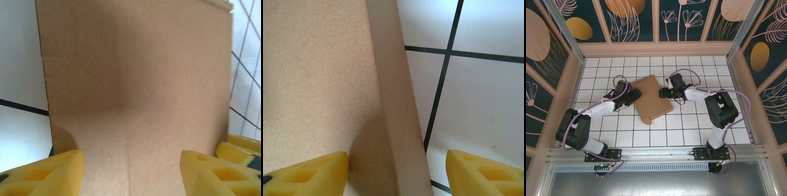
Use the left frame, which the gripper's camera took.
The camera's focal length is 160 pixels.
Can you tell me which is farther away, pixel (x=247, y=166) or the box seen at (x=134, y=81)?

Pixel (x=247, y=166) lies farther out.

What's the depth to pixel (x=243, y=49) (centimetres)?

Its depth is about 34.1 centimetres.

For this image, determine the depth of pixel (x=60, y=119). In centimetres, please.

Looks like 10.3 centimetres.

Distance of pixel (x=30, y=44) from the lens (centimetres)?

Roughly 11.8 centimetres from the viewpoint.

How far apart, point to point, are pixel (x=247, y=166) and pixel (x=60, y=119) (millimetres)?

They're about 180 millimetres apart.

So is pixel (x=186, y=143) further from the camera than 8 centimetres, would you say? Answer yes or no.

Yes

